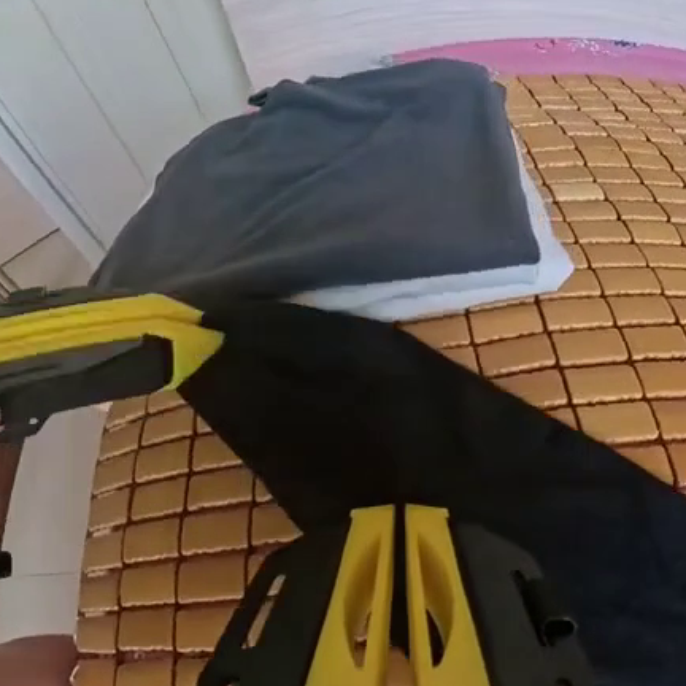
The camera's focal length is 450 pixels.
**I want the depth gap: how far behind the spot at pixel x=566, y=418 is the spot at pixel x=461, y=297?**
Approximately 4.1 cm

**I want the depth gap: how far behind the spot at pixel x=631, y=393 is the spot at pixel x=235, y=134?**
Approximately 15.4 cm

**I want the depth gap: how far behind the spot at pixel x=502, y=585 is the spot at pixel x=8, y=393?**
Approximately 4.9 cm

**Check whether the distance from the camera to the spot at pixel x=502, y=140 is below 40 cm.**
Yes

